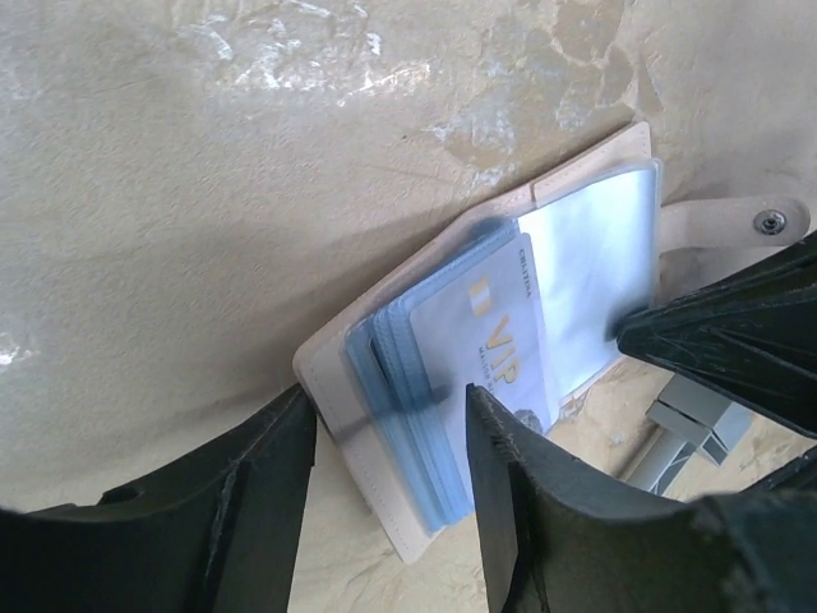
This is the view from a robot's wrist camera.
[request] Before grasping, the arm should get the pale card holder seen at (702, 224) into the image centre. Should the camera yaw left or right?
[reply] right
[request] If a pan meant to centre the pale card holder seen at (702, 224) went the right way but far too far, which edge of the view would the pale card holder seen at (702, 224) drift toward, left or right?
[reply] left
